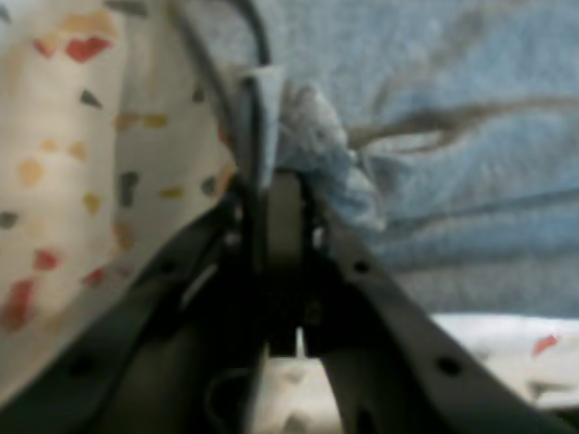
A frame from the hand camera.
1. Guess how far the spot at pixel 85,165 is from the lens. (in centimeters) Just the number.
17.2
2. Along the viewing direction, how far away is the spot at pixel 269,418 in centimeters? Just the number.
18.4
3. What's the distance to the spot at pixel 213,185 from the camera position in centimeters? Just the number.
18.6
